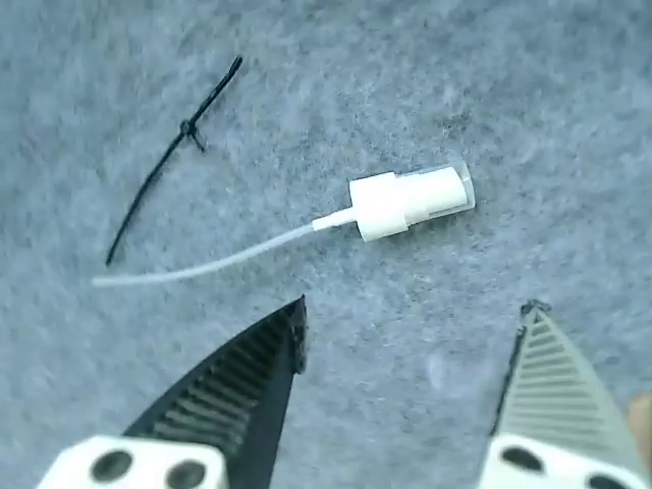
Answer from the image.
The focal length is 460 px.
How far off is the spot at (376, 362) from whoever took this picture, in centimetres? 20.5
I need to know: is the spot at (339, 279) nearer the camera than the spot at (383, 232) is? no
For the spot at (326, 104) and the spot at (77, 208), which is farther from the camera? spot at (77, 208)
Along the viewing direction, how far away is the spot at (19, 196), in centimetres? 20.8
Camera-to-spot at (237, 289) range, in centimetres? 20.5
Please determine how far apart the spot at (19, 196) and the spot at (376, 362) are. Give it in centimetres. 17.7
